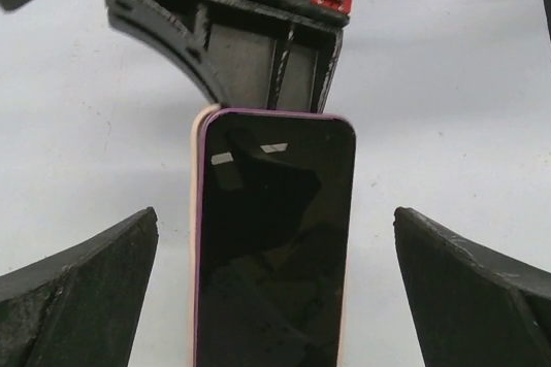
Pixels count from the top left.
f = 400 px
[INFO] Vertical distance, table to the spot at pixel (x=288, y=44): 0.159 m
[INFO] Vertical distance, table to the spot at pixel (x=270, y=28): 0.165 m
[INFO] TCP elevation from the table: 0.163 m
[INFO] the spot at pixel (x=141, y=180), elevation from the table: 0.000 m
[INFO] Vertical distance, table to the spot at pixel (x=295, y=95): 0.143 m
